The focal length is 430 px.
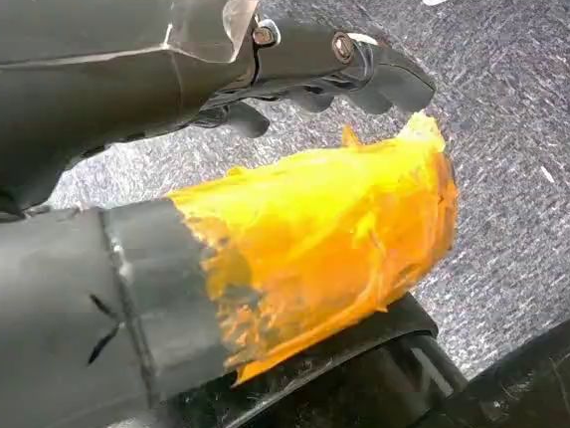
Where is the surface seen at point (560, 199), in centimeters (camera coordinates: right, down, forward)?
(28.6, -1.5, 42.6)

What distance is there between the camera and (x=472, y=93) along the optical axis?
506 millimetres

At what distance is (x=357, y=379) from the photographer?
8.3 centimetres

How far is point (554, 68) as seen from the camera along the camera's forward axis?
17.71 inches

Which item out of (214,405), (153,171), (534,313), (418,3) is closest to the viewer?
(214,405)

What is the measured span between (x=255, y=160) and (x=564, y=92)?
0.410 meters

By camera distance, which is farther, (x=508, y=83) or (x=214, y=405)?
(x=508, y=83)

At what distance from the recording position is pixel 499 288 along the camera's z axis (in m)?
0.449

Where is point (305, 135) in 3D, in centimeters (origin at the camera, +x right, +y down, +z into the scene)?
(3.1, -11.0, 60.9)

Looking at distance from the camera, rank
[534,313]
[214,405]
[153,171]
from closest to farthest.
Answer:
[214,405] → [534,313] → [153,171]

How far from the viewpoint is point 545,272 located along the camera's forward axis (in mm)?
423

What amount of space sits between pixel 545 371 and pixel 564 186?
0.416 meters

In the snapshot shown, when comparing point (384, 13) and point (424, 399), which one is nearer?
point (424, 399)

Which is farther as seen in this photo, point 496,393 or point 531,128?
point 531,128

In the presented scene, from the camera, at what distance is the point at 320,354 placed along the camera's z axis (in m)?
0.082

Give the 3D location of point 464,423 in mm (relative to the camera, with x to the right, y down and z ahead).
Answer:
(33, 38, 75)

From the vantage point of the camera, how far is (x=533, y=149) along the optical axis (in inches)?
17.75

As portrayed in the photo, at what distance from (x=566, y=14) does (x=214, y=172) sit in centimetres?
51.8

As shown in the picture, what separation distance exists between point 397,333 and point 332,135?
1.659 feet

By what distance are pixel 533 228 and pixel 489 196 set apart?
0.059 metres

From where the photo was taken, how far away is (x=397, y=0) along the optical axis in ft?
1.960

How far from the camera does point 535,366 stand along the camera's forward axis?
0.287ft

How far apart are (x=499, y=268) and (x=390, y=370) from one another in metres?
0.422
